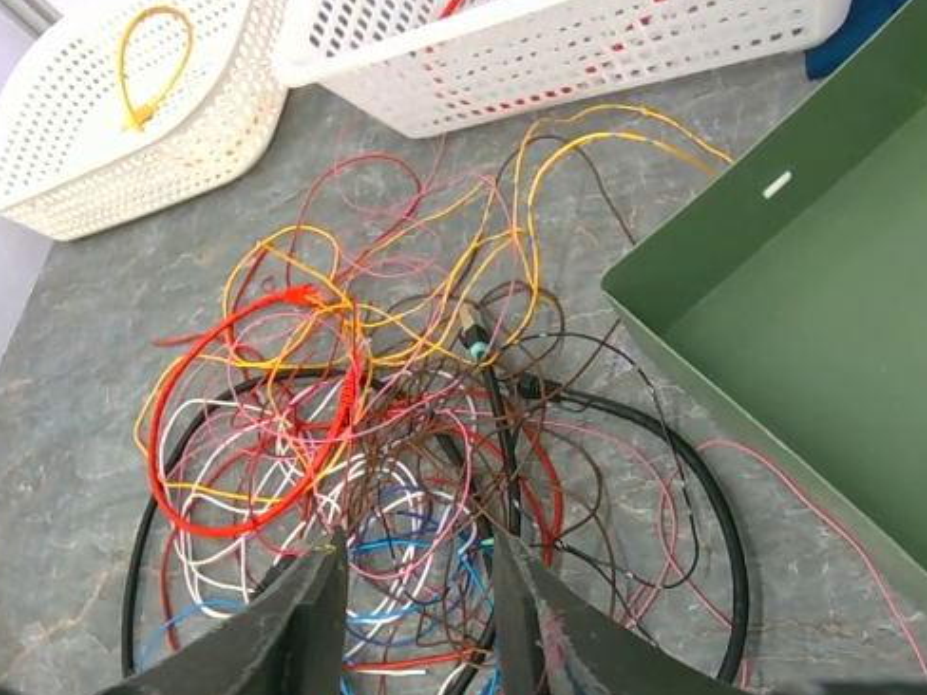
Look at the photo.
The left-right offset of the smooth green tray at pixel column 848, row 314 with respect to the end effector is 19.0 centimetres right.
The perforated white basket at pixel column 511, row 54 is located 35.2 centimetres from the end effector's fingertips.
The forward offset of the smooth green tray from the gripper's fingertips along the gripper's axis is 17.7 centimetres.
